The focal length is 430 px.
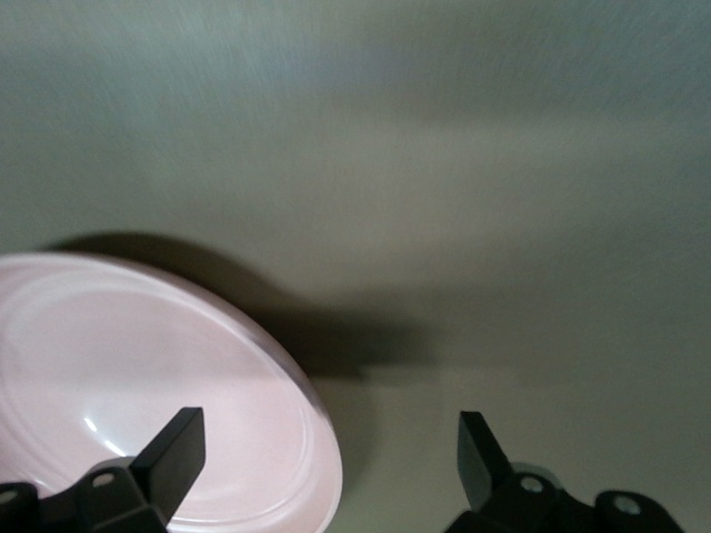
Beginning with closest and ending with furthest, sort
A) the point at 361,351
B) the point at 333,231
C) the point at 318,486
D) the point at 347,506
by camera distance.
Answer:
the point at 333,231 → the point at 361,351 → the point at 318,486 → the point at 347,506

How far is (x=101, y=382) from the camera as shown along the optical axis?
0.677 ft

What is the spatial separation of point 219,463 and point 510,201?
0.191 meters

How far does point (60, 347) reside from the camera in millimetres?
199

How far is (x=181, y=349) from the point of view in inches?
7.49

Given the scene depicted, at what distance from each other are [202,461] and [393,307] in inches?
3.50

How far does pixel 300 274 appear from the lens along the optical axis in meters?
0.168

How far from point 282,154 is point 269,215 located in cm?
2.3

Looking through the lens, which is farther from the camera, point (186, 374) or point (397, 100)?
point (186, 374)

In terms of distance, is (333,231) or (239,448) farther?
(239,448)

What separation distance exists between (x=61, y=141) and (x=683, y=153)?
0.210 metres

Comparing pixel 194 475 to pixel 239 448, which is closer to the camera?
pixel 194 475

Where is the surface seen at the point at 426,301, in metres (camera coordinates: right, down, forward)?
(0.026, 0.012, 0.168)

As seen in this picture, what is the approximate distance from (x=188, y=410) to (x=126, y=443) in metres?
0.112

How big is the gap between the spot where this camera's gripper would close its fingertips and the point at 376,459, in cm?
6.0

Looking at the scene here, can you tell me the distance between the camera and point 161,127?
0.485 feet

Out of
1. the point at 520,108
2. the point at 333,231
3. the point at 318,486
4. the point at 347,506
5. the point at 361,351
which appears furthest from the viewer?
the point at 347,506

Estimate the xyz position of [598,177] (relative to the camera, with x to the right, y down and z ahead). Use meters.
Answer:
(0.078, -0.031, 0.140)

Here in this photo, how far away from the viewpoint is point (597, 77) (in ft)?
0.415

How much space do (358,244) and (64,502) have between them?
0.112m

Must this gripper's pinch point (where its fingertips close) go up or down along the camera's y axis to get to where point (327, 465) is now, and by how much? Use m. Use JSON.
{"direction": "down", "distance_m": 0.028}

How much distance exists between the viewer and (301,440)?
206mm

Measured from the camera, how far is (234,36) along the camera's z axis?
0.132 m

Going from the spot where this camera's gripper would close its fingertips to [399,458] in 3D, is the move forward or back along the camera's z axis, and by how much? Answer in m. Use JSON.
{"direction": "forward", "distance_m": 0.046}

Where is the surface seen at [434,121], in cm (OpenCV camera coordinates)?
(2.4, -4.8, 13.7)

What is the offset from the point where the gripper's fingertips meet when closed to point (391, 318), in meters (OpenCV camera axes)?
(0.023, -0.043, 0.009)

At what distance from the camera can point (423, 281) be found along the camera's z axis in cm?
16.4
